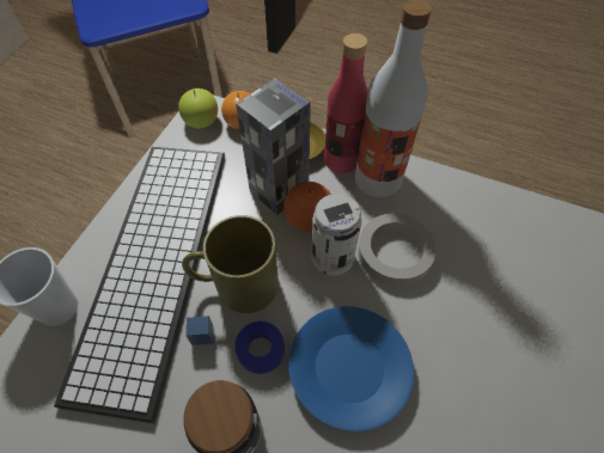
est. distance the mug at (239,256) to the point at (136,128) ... 1.41 m
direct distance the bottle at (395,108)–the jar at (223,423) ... 0.42 m
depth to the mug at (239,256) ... 0.68 m
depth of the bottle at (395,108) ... 0.59 m
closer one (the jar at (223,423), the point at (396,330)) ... the jar at (223,423)
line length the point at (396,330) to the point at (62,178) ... 1.57 m
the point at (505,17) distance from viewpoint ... 2.24 m
